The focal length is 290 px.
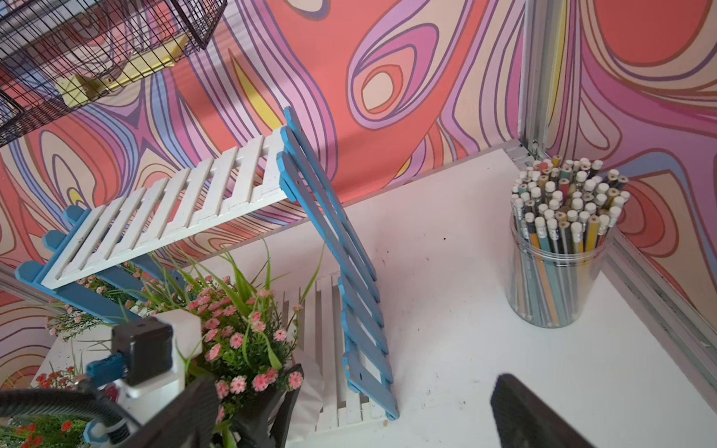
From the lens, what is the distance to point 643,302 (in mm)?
353

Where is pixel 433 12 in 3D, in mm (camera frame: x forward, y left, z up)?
(451, -117, 306)

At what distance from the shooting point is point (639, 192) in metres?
0.38

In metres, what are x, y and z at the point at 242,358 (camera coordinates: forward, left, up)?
(0.230, 0.092, -0.100)

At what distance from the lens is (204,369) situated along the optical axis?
22.8 centimetres

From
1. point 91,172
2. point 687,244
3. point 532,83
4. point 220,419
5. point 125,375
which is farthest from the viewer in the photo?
point 91,172

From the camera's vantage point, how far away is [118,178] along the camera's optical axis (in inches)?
23.01

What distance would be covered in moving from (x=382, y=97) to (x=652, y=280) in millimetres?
460

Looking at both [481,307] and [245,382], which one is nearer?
[245,382]

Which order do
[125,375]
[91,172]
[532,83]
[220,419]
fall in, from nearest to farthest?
1. [125,375]
2. [220,419]
3. [532,83]
4. [91,172]

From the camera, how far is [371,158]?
602 mm

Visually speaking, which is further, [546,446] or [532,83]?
[532,83]

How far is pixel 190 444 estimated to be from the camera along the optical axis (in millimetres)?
81

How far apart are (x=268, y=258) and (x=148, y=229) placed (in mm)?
324

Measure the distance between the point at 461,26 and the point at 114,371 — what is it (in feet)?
1.88

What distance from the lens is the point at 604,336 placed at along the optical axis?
1.102 feet

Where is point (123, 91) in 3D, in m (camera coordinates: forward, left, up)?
(0.485, 0.393, 0.207)

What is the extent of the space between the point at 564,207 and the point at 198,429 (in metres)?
0.28

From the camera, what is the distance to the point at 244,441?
21.9 centimetres

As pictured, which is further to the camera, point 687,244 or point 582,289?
point 687,244

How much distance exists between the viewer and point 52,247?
31.5 cm

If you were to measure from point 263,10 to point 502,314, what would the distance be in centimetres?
52.9

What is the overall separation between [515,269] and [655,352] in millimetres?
163
